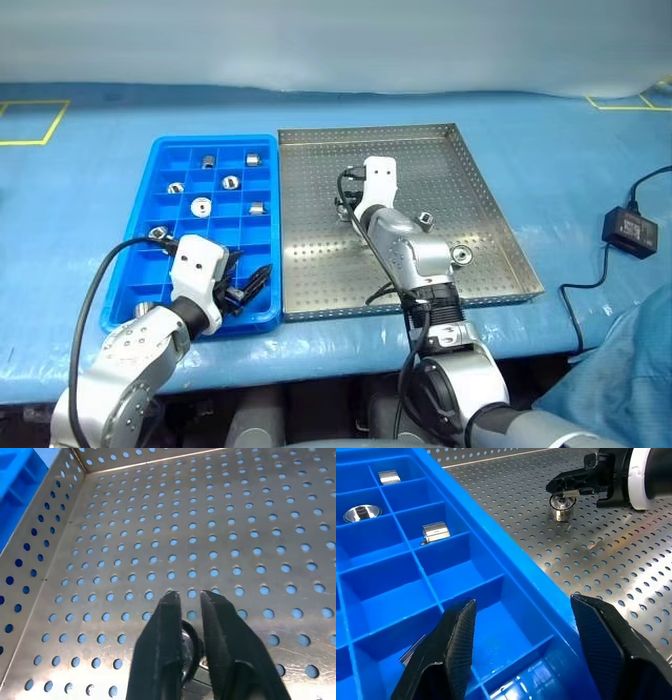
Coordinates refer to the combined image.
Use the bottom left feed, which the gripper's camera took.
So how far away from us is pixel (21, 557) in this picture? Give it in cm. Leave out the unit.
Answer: 16.7
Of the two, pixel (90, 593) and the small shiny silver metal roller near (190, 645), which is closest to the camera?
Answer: small shiny silver metal roller near (190, 645)
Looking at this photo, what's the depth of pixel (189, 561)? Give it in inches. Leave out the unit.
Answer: 6.6
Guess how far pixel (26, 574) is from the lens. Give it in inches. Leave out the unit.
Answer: 6.7
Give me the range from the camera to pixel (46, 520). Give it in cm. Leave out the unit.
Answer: 19.6
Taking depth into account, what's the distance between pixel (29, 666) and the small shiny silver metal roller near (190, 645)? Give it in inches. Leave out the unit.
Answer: 5.1
